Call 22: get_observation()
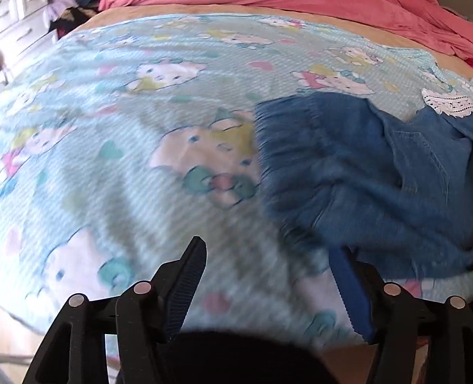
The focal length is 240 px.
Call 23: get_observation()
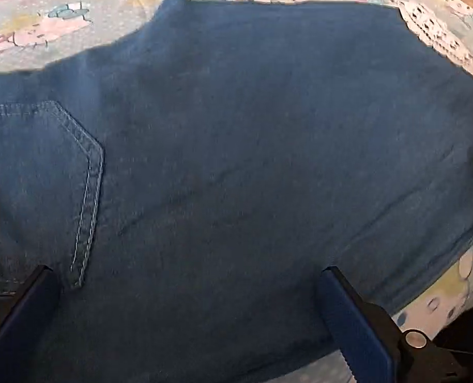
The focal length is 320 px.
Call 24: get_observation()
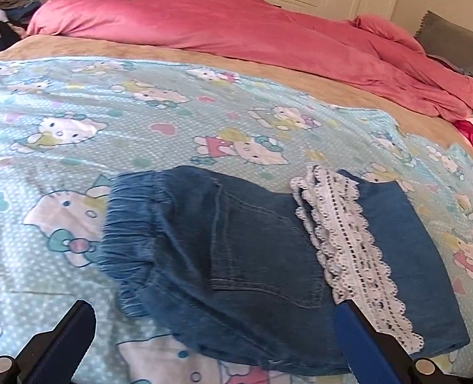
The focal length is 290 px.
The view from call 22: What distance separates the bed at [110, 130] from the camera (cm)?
It's roughly 20.7 cm from the lens.
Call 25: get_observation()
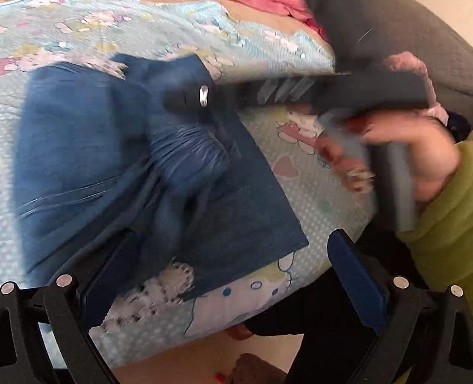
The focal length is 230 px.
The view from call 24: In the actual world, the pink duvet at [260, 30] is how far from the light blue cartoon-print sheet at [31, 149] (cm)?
roughly 70.9 cm
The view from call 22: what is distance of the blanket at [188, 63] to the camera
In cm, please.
I'd say 29.3 cm.
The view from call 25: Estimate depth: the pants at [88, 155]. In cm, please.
It's roughly 10.1 cm from the lens.
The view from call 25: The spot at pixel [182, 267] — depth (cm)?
It's 12.1 cm away.
